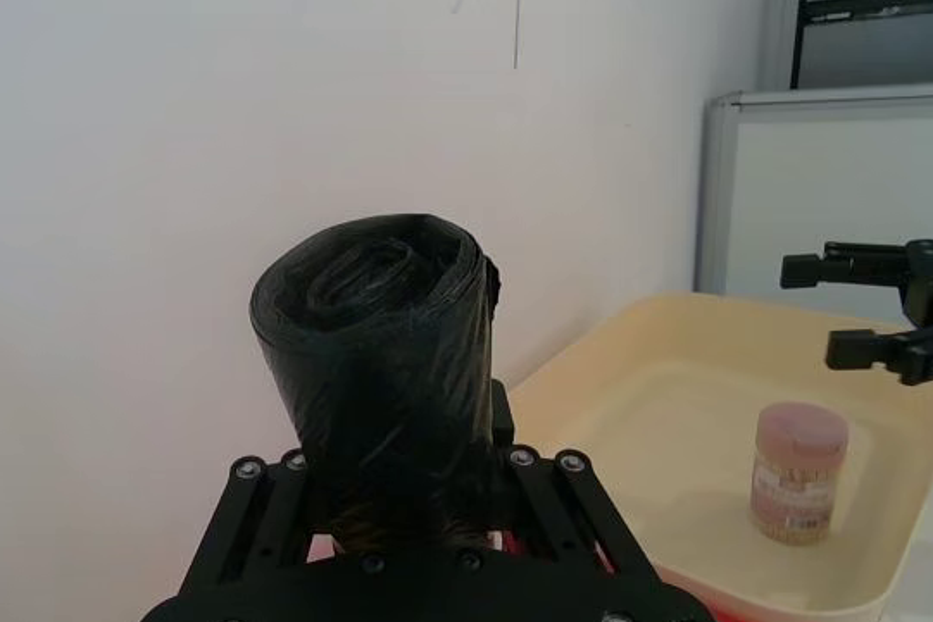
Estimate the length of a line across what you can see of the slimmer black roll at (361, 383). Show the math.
True size ≈ 4.1 cm
Edges: (281, 392), (489, 371)
Size in pixels = sqrt((489 - 281)^2 + (392 - 371)^2) = 209 px
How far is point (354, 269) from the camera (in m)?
0.139
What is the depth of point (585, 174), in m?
0.592
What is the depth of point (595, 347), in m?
0.620
